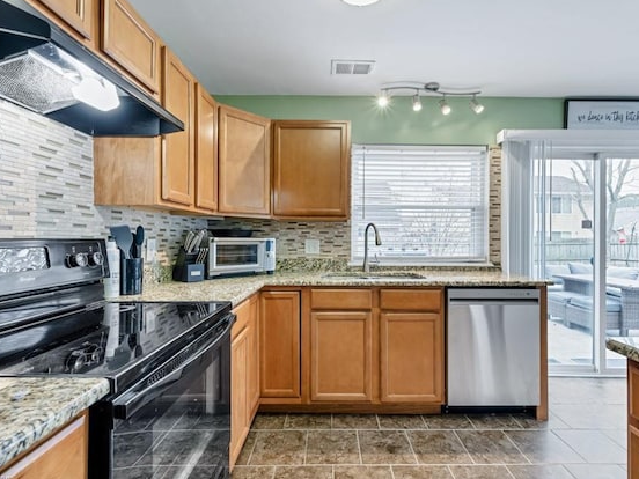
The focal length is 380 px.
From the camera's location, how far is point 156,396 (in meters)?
1.02

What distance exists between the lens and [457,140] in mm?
3140

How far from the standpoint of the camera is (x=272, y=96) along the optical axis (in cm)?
318

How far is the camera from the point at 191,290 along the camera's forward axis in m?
2.07

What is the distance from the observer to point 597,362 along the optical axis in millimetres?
3118

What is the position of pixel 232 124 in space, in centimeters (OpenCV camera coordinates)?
(-59, -79, 264)

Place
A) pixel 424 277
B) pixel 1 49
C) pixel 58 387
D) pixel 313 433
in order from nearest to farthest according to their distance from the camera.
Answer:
pixel 58 387 < pixel 1 49 < pixel 313 433 < pixel 424 277

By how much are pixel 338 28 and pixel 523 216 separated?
2.05 m

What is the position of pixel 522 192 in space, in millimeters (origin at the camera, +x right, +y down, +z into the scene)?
(1660, -383, 3022)

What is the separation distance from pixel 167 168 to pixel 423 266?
6.86 feet

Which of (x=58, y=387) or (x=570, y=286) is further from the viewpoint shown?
(x=570, y=286)

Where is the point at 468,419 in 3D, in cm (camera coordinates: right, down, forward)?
(96, 116, 242)

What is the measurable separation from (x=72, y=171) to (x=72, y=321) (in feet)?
2.40

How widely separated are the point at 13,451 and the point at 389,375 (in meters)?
2.17

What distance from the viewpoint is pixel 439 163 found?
3.17 meters

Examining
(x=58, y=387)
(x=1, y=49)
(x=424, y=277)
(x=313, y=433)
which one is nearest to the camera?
(x=58, y=387)

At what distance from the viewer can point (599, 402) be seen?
2.64m

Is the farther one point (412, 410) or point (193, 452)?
point (412, 410)

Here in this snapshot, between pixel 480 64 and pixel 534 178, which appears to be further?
pixel 534 178

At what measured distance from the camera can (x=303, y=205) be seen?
9.36 feet

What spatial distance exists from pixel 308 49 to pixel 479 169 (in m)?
1.72

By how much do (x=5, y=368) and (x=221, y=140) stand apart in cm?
193

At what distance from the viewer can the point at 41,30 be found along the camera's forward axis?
0.88 meters
